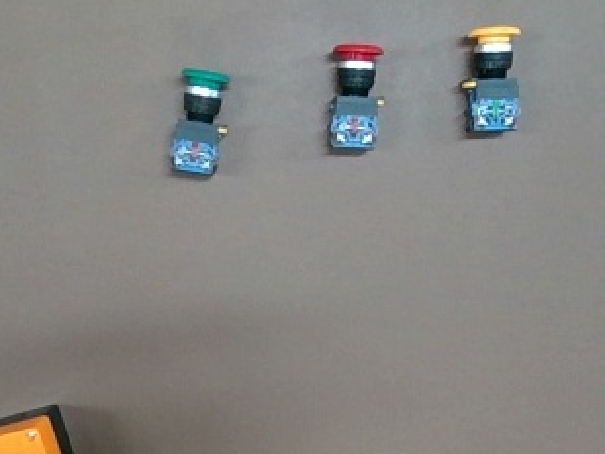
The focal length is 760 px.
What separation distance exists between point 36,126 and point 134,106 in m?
0.079

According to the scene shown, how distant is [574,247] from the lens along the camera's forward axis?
24.97 inches

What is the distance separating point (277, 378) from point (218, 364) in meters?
0.051

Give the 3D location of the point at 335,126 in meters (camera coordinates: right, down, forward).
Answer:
(0.025, -0.075, 0.592)

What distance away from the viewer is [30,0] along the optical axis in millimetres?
597

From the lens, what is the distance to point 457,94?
2.035 ft

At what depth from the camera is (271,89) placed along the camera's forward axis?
611 mm

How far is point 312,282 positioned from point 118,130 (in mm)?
197

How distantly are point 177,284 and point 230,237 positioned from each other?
0.058 meters

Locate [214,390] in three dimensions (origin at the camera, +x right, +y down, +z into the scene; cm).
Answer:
(-7.4, 13.8, 62.5)

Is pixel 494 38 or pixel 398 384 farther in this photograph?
pixel 398 384

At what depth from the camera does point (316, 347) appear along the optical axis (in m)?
0.628

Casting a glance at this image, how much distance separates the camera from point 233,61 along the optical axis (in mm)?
608

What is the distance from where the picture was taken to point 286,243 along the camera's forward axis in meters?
0.621

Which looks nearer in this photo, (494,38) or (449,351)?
(494,38)

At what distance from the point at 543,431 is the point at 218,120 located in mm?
379

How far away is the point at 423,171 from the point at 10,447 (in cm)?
39.0

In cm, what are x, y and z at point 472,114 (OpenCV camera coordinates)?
(13.0, -8.5, 60.0)

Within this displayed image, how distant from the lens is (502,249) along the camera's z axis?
2.069 ft

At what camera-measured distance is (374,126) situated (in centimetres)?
59.2
